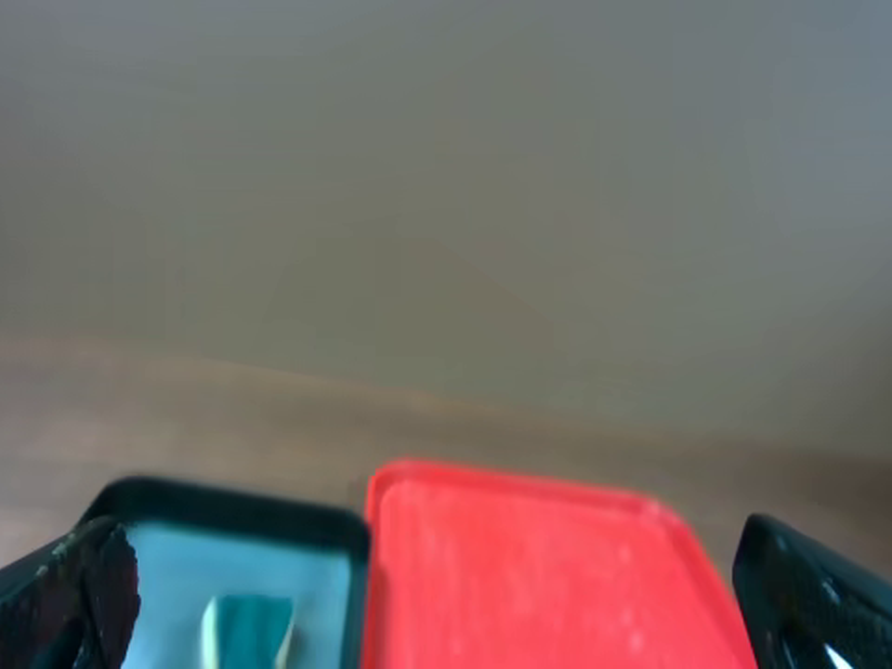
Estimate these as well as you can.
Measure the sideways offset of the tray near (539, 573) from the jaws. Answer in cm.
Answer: Right: 8.3 centimetres.
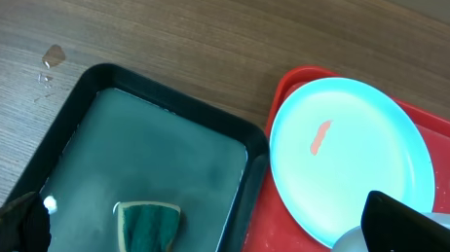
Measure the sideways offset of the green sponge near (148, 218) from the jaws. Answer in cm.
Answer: Left: 4.9 centimetres.
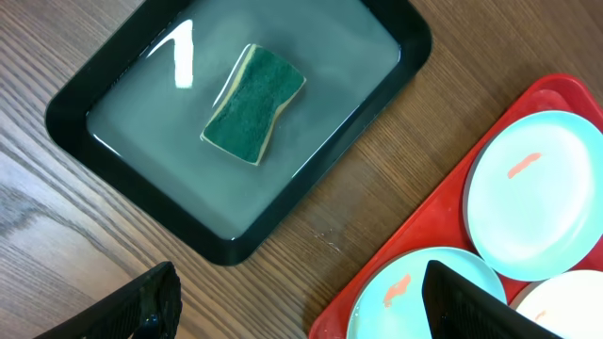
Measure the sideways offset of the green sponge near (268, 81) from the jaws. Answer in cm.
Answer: Left: 2.6 centimetres.
